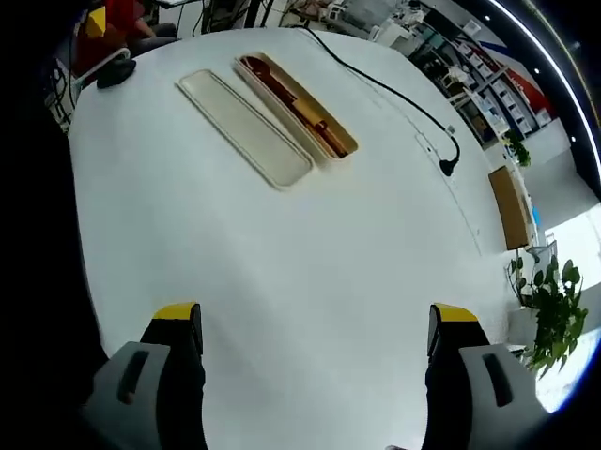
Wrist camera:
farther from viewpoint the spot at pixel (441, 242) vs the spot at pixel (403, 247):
the spot at pixel (441, 242)
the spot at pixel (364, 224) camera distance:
220 millimetres
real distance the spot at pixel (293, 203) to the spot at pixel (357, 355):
174 millimetres
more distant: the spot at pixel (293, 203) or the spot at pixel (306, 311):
the spot at pixel (293, 203)
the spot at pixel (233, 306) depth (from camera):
148 millimetres
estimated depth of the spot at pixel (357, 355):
170 millimetres
